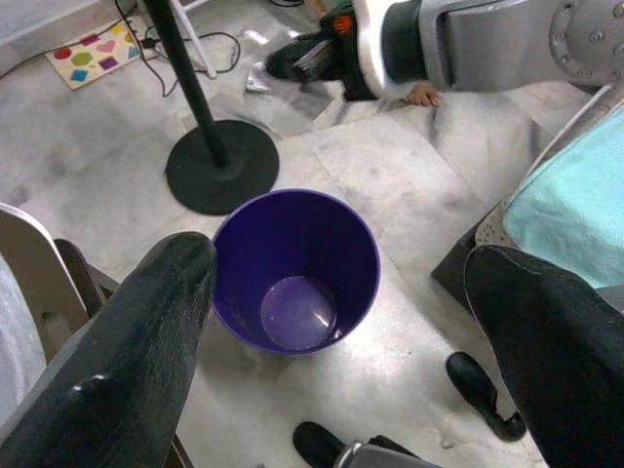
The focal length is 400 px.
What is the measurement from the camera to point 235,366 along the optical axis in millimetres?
814

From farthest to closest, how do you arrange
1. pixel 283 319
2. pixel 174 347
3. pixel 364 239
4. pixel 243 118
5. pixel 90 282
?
1. pixel 243 118
2. pixel 283 319
3. pixel 364 239
4. pixel 90 282
5. pixel 174 347

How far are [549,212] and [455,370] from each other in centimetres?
39.0

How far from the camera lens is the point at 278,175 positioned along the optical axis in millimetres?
999

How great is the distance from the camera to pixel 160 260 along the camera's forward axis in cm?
8.1

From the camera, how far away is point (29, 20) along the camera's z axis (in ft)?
3.523

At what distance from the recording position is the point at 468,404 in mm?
792

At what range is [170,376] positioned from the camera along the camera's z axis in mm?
71

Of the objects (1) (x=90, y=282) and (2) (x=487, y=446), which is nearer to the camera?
(1) (x=90, y=282)

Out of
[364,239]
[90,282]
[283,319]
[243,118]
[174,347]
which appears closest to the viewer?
[174,347]

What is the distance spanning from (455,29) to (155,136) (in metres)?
0.976

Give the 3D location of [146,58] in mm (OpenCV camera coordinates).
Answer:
(-492, -507, 1149)

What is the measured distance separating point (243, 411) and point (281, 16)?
1141 mm

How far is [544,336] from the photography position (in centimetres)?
7.1

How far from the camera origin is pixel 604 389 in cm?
5.9

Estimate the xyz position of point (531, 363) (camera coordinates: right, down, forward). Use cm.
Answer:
(4.1, 2.5, 7.4)

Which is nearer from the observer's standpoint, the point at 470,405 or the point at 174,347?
the point at 174,347

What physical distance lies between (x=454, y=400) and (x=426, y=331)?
14.5 centimetres

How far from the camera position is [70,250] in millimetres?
493

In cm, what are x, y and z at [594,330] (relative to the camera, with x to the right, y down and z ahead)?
(4.5, 1.6, 6.3)

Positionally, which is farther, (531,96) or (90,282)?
(531,96)

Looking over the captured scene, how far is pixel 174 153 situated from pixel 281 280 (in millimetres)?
433

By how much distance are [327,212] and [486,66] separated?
490mm
